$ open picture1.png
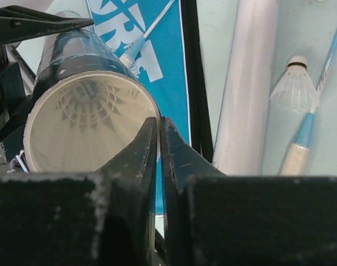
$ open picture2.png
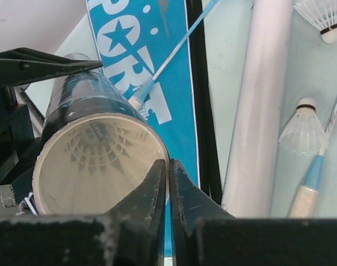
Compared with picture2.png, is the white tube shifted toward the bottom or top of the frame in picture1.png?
Top.

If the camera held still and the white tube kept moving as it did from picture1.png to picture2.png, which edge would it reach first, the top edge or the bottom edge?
The bottom edge.

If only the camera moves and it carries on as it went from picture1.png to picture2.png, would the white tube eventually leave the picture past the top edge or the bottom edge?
The bottom edge.

